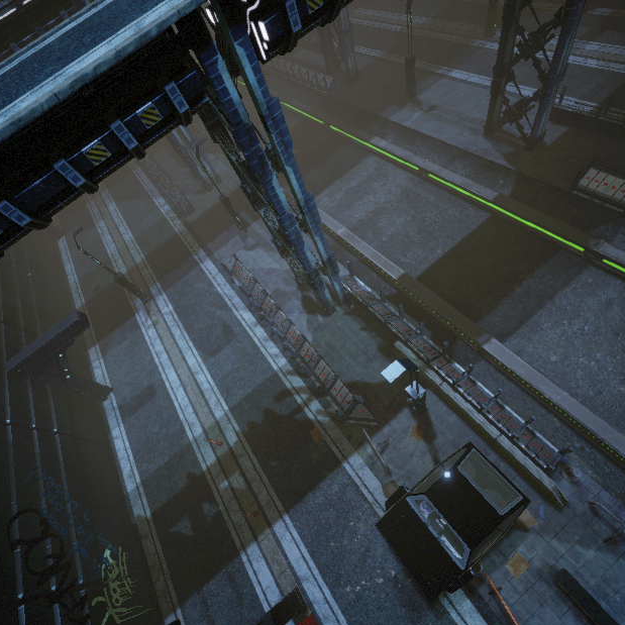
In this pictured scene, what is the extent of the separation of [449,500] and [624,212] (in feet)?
47.7

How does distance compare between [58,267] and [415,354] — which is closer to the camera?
[415,354]

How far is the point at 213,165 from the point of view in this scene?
25907 millimetres

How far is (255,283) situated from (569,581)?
16.1m

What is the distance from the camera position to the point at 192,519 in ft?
43.1

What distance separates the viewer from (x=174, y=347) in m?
17.8

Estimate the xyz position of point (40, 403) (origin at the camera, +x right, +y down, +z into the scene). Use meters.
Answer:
(-11.68, 3.91, 13.75)

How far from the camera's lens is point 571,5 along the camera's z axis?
40.4 ft

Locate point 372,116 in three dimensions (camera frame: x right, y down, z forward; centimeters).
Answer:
(424, -1401, 2330)

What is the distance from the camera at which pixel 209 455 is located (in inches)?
561

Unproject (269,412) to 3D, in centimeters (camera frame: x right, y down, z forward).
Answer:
(-196, 449, 1443)

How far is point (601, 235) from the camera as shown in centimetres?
1488

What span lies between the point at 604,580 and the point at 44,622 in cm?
1558

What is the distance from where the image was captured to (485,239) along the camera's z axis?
55.1 ft

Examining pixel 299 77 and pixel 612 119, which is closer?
pixel 612 119

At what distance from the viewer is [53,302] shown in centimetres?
2046

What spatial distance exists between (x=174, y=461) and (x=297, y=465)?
233 inches

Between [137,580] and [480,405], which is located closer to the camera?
[480,405]

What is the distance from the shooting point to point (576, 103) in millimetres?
16551

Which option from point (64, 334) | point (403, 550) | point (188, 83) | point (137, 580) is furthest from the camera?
point (64, 334)

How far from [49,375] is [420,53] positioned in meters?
32.2

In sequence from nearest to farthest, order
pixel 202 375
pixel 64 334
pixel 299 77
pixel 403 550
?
pixel 403 550 < pixel 64 334 < pixel 202 375 < pixel 299 77

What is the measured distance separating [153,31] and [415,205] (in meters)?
16.4
